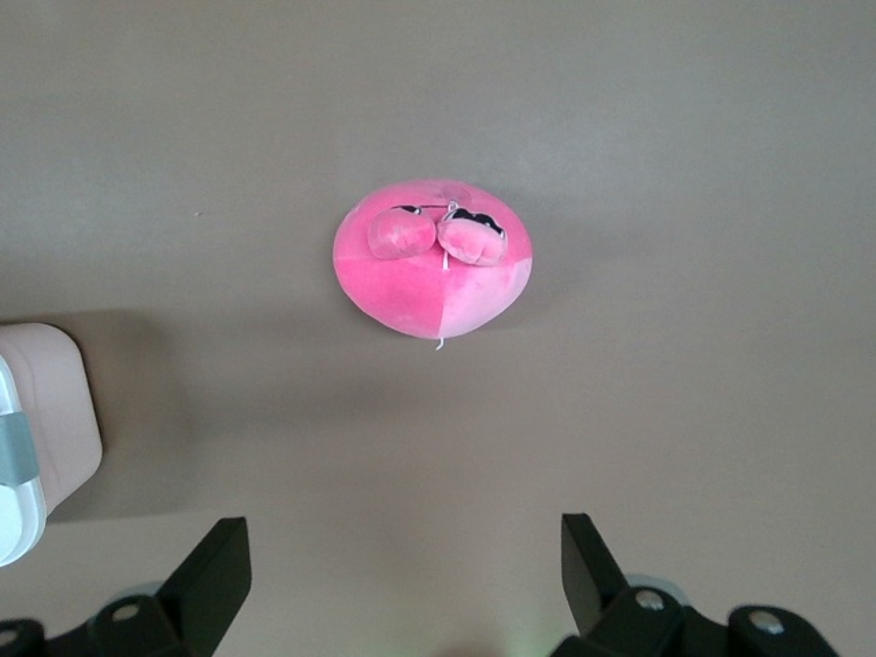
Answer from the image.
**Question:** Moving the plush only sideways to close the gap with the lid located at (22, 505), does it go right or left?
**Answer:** left

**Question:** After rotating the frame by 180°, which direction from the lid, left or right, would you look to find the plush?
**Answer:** left

